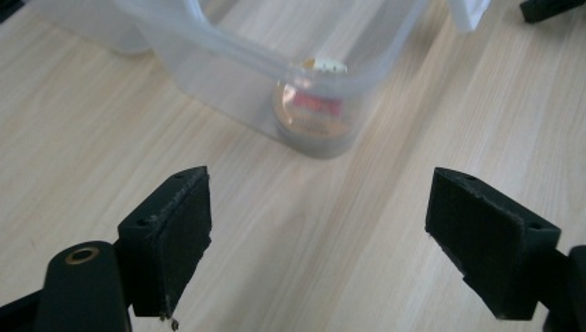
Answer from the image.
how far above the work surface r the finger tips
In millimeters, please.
108

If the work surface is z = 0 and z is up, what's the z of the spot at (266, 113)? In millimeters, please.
18

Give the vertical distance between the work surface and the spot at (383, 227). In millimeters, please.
0

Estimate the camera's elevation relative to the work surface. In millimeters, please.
215

